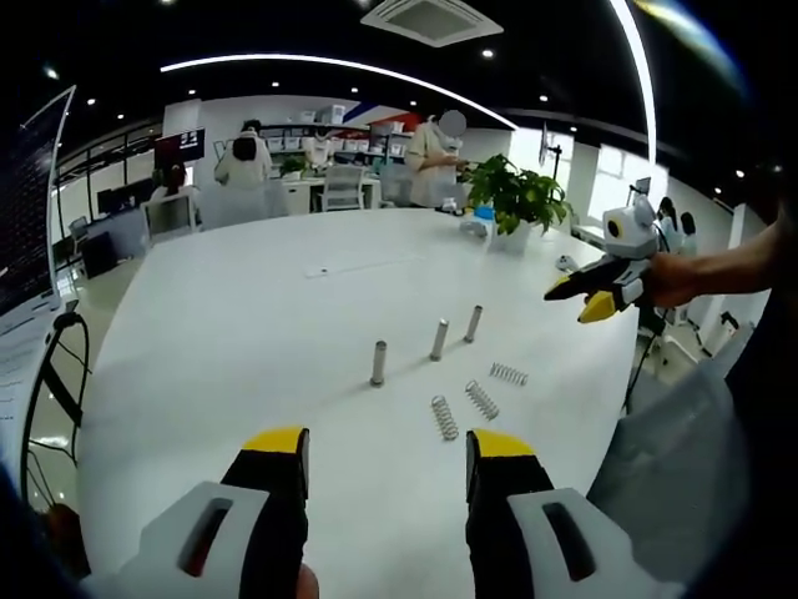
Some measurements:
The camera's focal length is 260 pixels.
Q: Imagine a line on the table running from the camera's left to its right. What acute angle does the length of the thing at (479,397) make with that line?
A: About 63°.
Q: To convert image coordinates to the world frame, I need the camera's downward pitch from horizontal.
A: About 29°.
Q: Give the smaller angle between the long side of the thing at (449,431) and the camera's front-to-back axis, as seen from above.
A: About 13°.
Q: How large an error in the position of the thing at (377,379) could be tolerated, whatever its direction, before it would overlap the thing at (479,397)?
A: About 10 cm.
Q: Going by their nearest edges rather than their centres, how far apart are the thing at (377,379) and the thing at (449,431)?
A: About 6 cm.
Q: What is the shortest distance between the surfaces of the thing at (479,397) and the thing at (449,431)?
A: About 3 cm.
